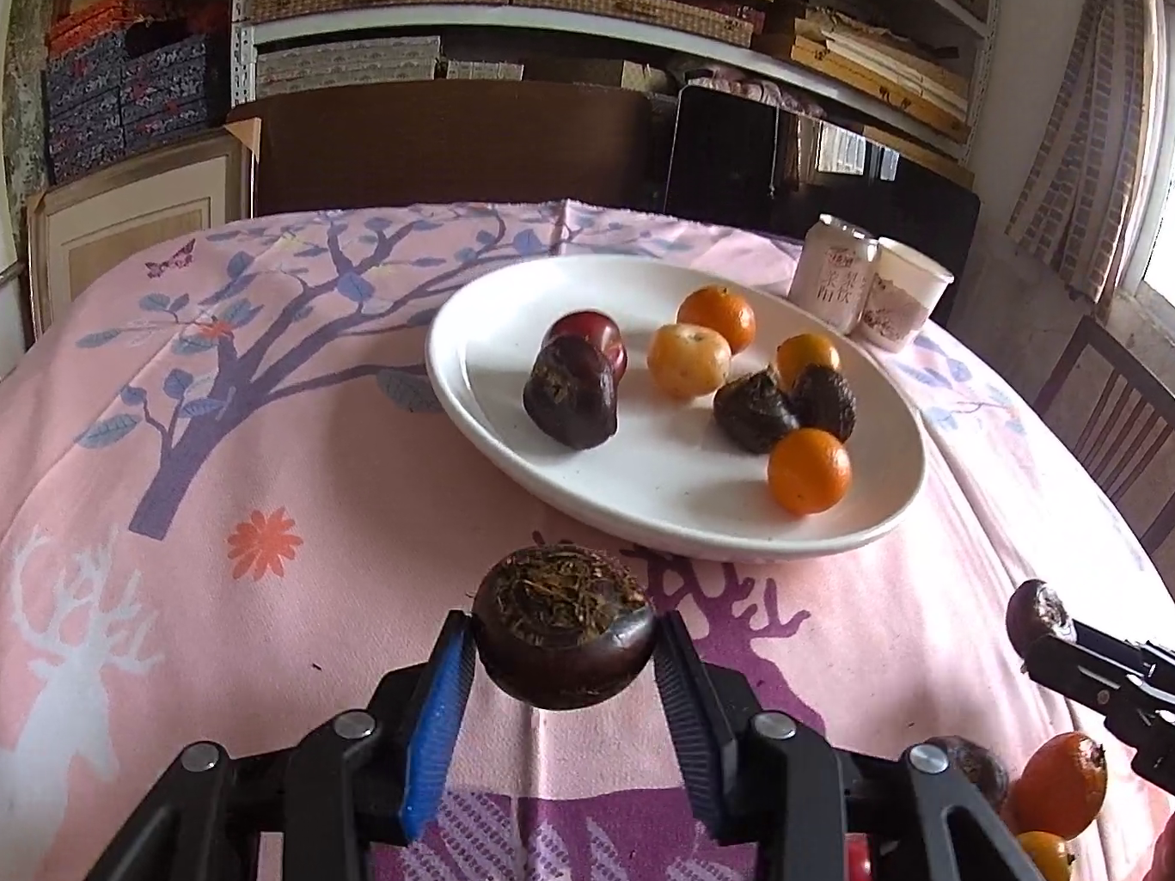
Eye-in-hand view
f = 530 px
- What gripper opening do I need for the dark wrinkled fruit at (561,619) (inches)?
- 1.5 inches.
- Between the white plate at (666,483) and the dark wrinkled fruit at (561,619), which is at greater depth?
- The white plate.
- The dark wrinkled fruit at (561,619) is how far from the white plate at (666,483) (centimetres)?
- 12.2 centimetres.
